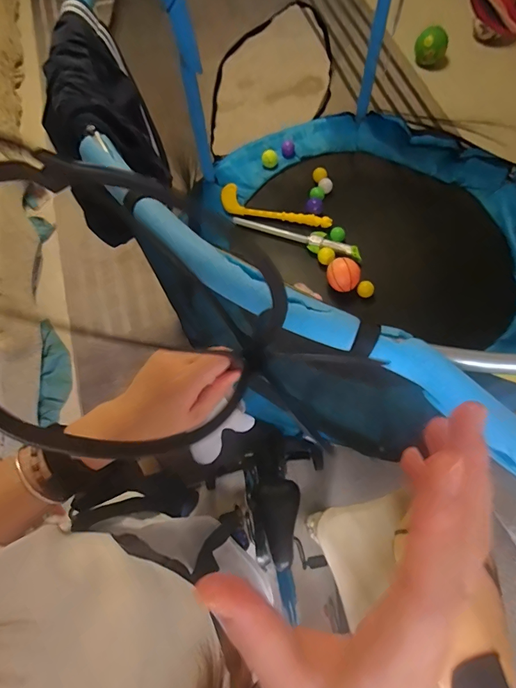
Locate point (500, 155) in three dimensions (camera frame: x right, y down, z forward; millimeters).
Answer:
(932, -721, 1492)

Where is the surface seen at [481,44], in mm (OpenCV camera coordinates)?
(1158, -1549, 2014)

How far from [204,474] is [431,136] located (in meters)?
1.538

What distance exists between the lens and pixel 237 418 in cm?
66.3

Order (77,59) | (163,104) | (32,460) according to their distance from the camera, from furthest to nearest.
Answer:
(163,104)
(77,59)
(32,460)

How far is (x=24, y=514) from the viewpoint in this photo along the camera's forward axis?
0.341 metres

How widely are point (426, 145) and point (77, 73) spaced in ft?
4.366

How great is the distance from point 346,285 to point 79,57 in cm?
90.7

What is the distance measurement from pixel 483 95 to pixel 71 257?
7.863ft

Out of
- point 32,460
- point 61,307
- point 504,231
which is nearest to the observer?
point 32,460

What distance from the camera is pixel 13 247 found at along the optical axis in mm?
1632

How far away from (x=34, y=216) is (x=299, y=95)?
144.8 cm

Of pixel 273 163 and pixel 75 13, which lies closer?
pixel 75 13

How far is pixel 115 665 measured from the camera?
22.4 cm

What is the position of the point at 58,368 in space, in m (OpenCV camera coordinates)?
(-0.802, 0.099, 1.565)

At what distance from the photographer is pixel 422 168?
1.449 meters

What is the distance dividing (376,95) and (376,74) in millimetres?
134

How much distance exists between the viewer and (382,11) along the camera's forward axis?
1.239 meters

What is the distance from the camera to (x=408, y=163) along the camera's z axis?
58.19 inches

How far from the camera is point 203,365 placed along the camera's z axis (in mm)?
347

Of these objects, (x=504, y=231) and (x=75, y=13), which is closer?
(x=75, y=13)

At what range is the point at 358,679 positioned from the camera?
0.143 meters

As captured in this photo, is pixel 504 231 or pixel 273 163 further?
pixel 273 163
